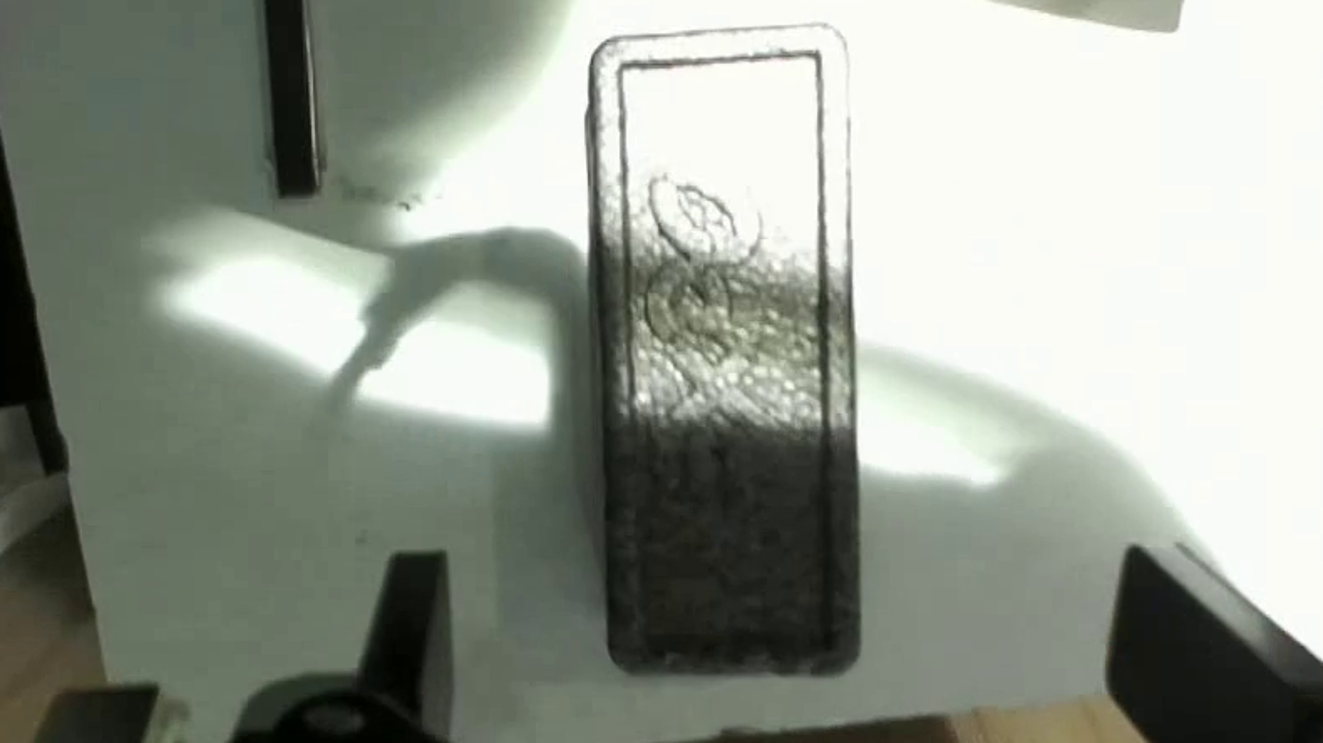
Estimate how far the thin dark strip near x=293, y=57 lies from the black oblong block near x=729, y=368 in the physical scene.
A straight line from the black oblong block near x=729, y=368 to the thin dark strip near x=293, y=57 would be 12.1 cm long.
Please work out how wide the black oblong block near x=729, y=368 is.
In reality, the black oblong block near x=729, y=368 is 5.2 cm wide.
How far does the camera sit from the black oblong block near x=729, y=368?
In this image, the depth of the black oblong block near x=729, y=368 is roughly 25.2 cm.
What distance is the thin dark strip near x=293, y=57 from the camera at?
The thin dark strip near x=293, y=57 lies at roughly 27.5 cm from the camera.
